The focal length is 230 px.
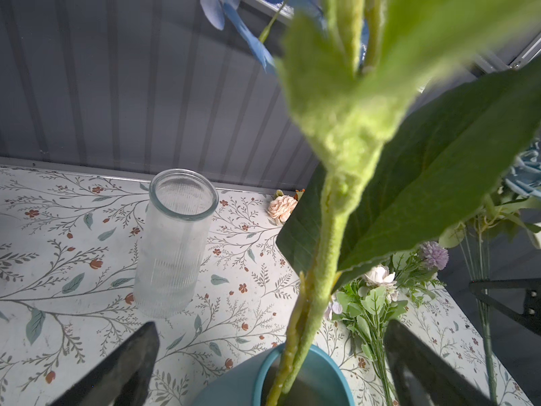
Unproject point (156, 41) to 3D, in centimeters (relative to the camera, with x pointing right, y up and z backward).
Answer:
(-18.0, 23.8, -35.8)

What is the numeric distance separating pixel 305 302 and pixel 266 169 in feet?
1.691

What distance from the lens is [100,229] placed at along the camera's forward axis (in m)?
0.375

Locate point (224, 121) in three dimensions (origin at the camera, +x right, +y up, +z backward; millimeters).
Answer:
(-98, 161, -485)

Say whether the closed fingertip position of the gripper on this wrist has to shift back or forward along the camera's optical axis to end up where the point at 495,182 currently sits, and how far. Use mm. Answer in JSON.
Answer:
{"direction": "back", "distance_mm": 25}

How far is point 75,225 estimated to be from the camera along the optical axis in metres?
0.364

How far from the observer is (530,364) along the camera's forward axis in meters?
0.528

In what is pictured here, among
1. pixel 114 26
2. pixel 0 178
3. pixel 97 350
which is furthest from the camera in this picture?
pixel 0 178

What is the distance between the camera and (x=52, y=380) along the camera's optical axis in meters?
0.248

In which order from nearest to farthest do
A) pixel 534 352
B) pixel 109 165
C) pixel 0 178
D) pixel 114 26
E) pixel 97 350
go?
pixel 97 350 → pixel 114 26 → pixel 0 178 → pixel 109 165 → pixel 534 352

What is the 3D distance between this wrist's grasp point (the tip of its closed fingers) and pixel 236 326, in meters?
0.302

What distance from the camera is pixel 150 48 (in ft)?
1.190

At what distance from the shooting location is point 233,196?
55.3 cm

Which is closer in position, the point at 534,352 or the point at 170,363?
the point at 170,363

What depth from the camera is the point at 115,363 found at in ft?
0.236

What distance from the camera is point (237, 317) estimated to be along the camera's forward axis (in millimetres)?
371

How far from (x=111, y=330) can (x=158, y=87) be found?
364 millimetres

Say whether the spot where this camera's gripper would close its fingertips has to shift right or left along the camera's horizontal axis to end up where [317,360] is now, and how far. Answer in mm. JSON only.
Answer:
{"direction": "right", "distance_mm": 34}

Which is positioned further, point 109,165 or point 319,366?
point 109,165

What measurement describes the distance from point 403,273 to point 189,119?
0.565 m

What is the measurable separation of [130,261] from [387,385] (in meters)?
0.452

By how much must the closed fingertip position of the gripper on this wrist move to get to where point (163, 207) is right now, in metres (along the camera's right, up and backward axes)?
(-0.098, 0.047, -0.117)

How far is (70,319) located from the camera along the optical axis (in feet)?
0.941

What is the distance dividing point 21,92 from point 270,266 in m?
0.494

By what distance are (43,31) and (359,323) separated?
63.9cm

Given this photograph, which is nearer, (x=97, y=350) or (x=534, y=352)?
(x=97, y=350)

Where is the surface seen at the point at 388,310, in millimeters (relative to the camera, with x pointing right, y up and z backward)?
(210, -178, -405)
